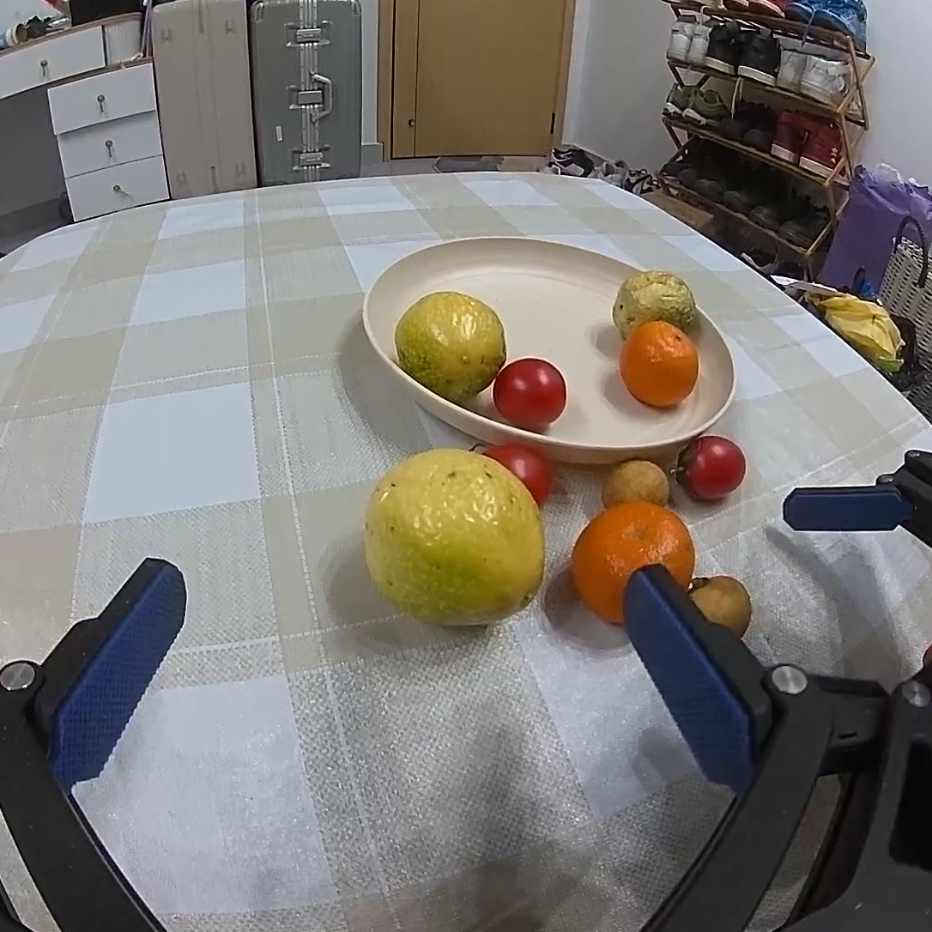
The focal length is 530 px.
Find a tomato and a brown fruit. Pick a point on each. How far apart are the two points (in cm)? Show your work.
Tomato: pixel (529, 390), depth ≈ 21.3 cm
Brown fruit: pixel (633, 479), depth ≈ 18.2 cm
Gap in the image plane ≈ 4.8 cm
Depth gap = 21.3 − 18.2 = 3.1 cm
Total distance = √(gap in the image plane² + depth gap²) = √(4.8² + 3.1²) = 5.7 cm
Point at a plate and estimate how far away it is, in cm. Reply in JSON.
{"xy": [553, 297], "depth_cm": 31.6}
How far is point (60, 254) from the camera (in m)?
0.38
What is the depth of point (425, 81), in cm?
197.1
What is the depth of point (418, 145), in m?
2.17
